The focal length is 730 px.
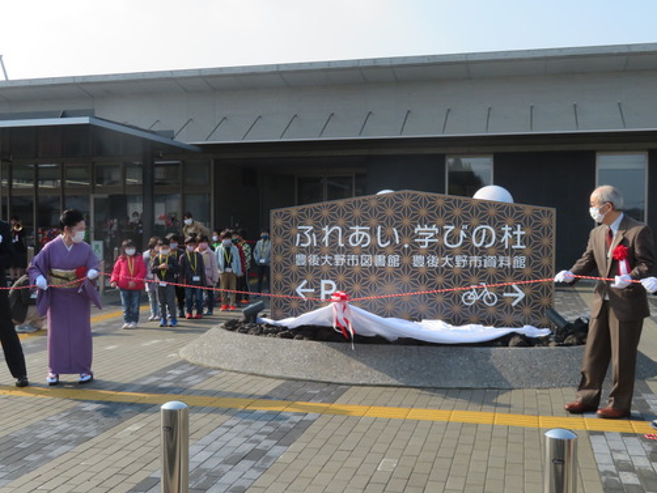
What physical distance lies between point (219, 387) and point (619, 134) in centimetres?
1473

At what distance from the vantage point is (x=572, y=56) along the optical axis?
2002 cm

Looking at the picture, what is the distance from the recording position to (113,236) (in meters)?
23.4

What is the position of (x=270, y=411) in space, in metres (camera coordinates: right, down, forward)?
(-0.55, 1.56, 6.82)

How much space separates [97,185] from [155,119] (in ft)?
9.47

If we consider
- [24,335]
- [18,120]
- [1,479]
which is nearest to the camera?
[1,479]

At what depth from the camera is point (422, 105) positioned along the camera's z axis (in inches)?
863

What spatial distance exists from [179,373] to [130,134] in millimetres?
9921

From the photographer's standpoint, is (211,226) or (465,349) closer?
(465,349)

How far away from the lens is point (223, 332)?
9.15 metres

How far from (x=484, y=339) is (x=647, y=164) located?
14.0m

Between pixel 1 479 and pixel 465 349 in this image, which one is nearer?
pixel 1 479

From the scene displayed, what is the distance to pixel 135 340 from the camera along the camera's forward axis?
36.3 ft

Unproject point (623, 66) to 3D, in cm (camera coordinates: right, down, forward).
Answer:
(819, -501, 2038)

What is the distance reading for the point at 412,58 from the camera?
21.1 metres

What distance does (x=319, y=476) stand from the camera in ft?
16.8

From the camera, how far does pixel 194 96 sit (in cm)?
2378

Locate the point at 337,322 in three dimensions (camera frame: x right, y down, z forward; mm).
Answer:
(95, 858, 8188)

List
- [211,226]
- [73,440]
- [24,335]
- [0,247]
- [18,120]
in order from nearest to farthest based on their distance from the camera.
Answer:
[73,440], [0,247], [24,335], [18,120], [211,226]

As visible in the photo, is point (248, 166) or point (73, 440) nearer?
point (73, 440)

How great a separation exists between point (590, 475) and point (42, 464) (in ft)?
13.1

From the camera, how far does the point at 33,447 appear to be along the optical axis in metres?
5.74

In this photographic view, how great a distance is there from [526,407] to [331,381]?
2.11 metres
